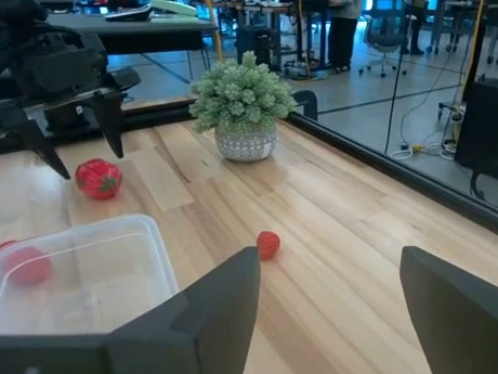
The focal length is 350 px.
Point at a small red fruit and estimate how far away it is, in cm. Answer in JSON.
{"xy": [27, 272], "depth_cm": 28.2}
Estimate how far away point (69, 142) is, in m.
0.59
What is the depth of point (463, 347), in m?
0.07
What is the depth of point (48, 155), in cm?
38.7
